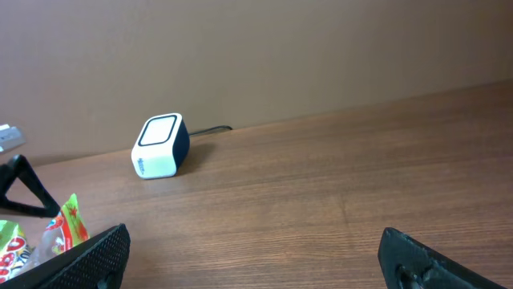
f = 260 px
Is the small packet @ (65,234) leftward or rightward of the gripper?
That's left.
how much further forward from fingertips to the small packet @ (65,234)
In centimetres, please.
It's 18.9cm.
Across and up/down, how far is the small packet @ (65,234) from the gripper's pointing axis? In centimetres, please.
Move 25.4cm to the left and 18.1cm down.
